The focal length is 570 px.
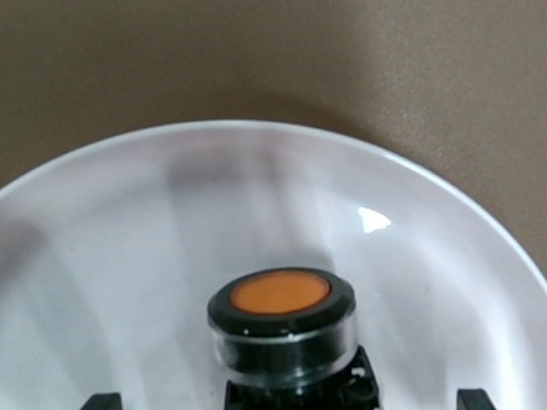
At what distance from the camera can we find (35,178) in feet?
0.437

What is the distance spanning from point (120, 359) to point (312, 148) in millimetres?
75

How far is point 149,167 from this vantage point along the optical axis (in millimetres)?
137

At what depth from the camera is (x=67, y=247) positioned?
144mm

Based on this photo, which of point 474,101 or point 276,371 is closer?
point 276,371

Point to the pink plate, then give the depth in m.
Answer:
(468, 267), 0.144 m

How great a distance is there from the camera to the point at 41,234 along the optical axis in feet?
0.466

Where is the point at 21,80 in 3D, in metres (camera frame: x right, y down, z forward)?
(-0.061, -0.030, 0.143)

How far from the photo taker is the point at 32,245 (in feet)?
0.472

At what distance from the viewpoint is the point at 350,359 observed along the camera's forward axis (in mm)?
138

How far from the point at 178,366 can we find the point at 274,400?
0.116 ft

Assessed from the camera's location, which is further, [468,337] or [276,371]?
[468,337]

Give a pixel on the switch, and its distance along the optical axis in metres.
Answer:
[285,385], 0.124 metres

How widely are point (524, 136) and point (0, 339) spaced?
0.146m

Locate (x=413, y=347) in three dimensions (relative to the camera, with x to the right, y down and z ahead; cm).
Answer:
(3.8, 3.9, 15.0)

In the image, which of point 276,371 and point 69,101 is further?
point 69,101

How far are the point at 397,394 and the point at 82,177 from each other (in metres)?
0.099

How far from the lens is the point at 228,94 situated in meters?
0.143

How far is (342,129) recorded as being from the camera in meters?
0.145
